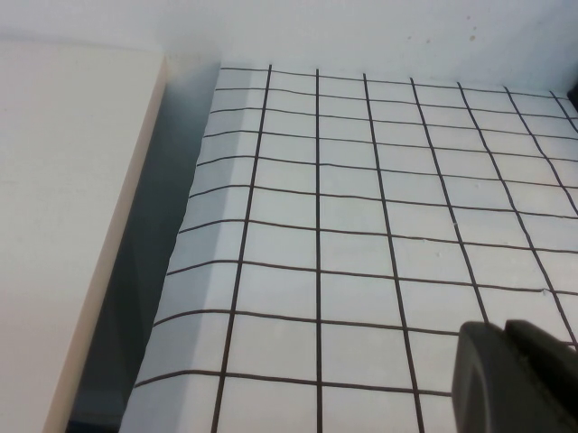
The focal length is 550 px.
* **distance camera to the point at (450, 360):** 30 centimetres
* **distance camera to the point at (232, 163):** 43 centimetres
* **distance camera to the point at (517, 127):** 52 centimetres
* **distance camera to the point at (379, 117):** 51 centimetres
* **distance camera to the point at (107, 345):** 71 centimetres
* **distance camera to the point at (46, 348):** 28 centimetres
